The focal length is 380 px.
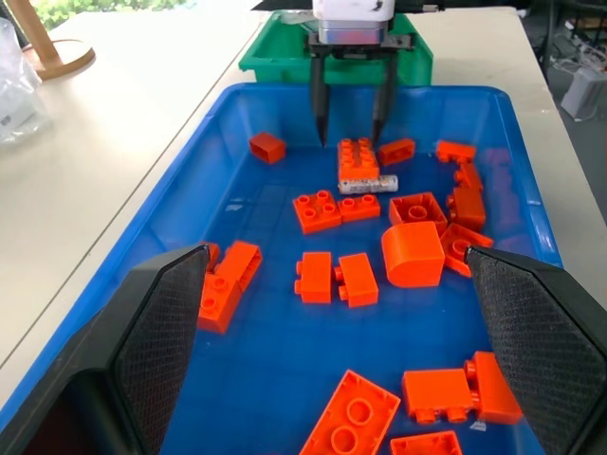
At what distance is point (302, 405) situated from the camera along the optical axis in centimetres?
19.4

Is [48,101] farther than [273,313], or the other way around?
[48,101]

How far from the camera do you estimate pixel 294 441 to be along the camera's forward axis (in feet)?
0.600

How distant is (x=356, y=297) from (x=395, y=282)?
0.029 m

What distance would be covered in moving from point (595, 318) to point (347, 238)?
0.204 meters

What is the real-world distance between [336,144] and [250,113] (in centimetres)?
8.3

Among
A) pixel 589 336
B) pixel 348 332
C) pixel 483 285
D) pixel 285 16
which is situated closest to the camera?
pixel 589 336

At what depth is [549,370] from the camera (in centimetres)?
6.8

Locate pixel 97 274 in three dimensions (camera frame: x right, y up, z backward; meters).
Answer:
(-0.109, -0.022, -0.195)

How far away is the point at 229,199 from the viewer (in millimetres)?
306

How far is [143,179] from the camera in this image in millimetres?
343

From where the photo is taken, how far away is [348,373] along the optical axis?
0.188m

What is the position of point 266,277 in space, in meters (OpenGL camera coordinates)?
(-0.025, -0.030, -0.250)

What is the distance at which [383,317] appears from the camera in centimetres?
22.3

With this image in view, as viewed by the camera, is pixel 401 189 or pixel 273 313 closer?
pixel 273 313

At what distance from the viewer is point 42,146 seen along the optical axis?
0.422 meters

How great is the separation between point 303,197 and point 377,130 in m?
0.082

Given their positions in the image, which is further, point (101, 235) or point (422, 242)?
point (101, 235)

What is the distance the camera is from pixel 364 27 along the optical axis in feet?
0.782

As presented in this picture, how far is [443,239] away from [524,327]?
0.173m

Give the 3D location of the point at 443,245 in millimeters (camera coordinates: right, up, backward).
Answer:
(91, -8, -241)

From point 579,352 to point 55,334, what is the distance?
0.662ft

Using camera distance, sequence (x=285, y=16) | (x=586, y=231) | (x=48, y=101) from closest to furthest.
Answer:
(x=586, y=231) → (x=285, y=16) → (x=48, y=101)
